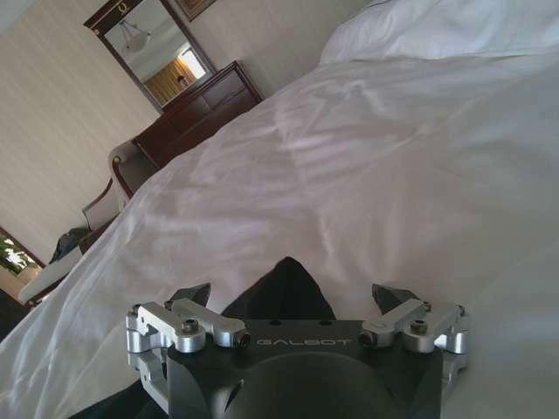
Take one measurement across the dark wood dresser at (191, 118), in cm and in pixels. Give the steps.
Real size ≈ 114.4 cm
Edge pixels: (143, 152), (248, 79)
Size in the image = √((248 − 143)² + (152 − 79)²) = 128 px
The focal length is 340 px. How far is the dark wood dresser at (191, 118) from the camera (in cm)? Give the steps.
Depth = focal length × real size ÷ size in the image = 340 × 114.4 ÷ 128 = 303.9 cm
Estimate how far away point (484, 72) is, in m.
0.375
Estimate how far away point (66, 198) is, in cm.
371.8
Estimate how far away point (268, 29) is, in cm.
310.9
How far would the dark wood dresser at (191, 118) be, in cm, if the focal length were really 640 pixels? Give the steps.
Depth = focal length × real size ÷ size in the image = 640 × 114.4 ÷ 128 = 572.0 cm
